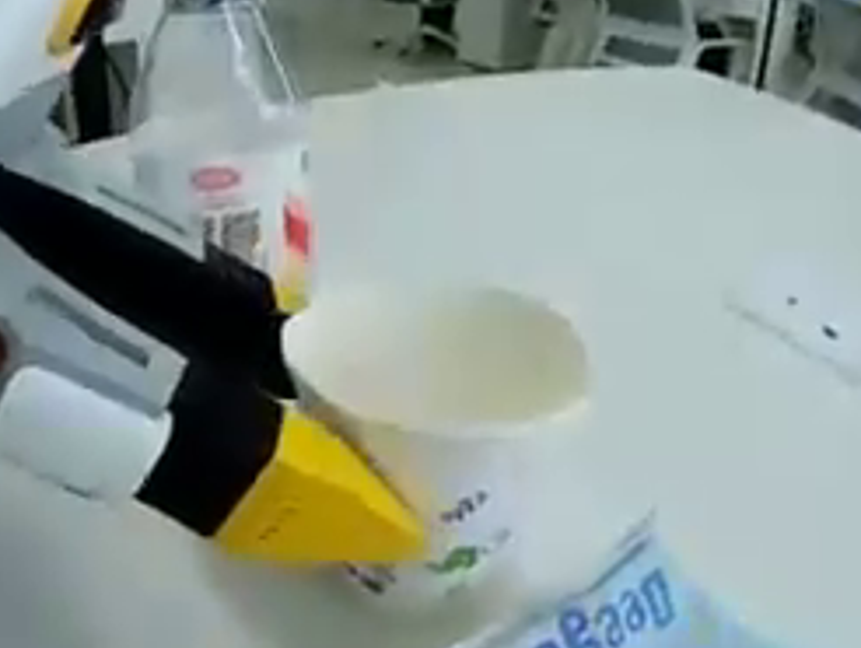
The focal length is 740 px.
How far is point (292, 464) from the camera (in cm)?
13.7
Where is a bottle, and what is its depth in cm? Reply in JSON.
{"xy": [215, 141], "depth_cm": 19.8}
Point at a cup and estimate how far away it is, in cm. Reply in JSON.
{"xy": [456, 387], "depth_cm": 19.0}
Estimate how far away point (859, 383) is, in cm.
31.1
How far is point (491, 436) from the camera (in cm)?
15.4
